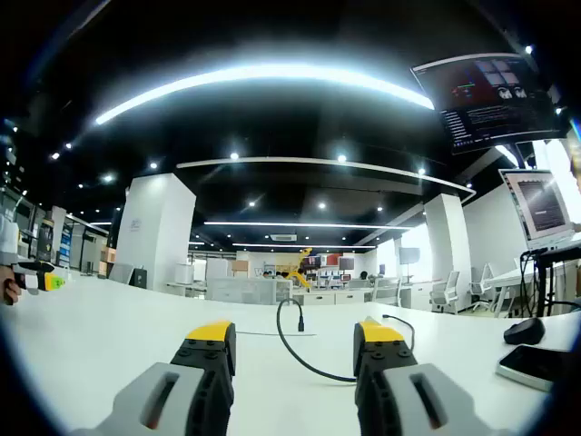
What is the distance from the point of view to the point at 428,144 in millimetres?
2363

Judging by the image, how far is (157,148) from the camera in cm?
257.1

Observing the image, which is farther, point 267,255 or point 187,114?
point 267,255

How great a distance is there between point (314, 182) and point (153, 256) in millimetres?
3198

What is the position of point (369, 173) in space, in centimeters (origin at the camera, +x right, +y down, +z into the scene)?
(147.1, -112.7, 339.4)

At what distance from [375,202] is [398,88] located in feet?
11.443

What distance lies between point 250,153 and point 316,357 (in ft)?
10.702

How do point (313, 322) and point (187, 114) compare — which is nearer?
point (313, 322)

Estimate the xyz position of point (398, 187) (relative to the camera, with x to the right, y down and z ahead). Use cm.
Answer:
(226.1, -94.1, 362.1)

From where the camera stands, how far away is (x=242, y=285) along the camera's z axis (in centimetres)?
115.9

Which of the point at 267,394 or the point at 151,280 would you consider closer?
the point at 267,394

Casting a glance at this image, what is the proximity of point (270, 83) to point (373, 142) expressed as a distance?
1.786 metres

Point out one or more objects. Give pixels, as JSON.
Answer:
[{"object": "white tabletop", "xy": [118, 336]}]

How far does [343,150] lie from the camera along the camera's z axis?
113.34 inches

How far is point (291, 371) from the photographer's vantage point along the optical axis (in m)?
0.244

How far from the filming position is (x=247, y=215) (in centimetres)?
539.4

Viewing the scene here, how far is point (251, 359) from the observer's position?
0.927ft

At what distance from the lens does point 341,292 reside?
240.5cm
